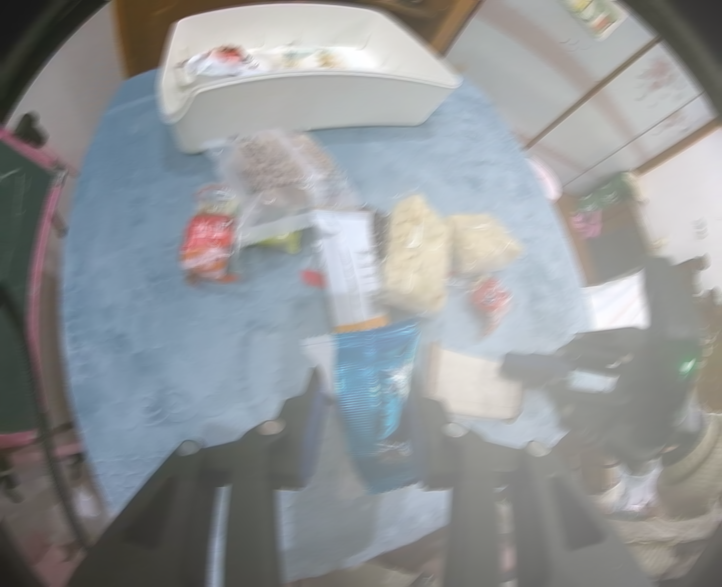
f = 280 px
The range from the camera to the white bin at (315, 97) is 19.9 cm.
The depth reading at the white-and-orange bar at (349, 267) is 19.1 cm.
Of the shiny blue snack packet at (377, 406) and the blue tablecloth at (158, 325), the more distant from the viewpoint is the blue tablecloth.
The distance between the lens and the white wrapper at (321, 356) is 10.7 cm.
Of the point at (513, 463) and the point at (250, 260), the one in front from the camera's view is the point at (513, 463).
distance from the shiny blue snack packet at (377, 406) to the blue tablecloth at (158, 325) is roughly 18.0 cm
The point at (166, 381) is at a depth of 16.7 cm.
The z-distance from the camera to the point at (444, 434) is 7.3 cm.
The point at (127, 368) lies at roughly 15.7 cm from the camera.
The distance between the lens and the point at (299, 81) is 17.3 cm.
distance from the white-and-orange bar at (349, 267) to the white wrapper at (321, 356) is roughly 9.6 cm
